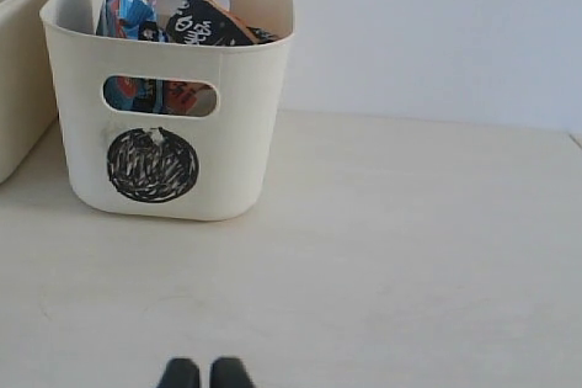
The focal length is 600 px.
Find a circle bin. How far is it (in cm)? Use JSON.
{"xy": [218, 152], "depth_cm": 43.2}
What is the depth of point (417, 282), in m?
0.432
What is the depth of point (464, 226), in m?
0.495
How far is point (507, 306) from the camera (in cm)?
41.6
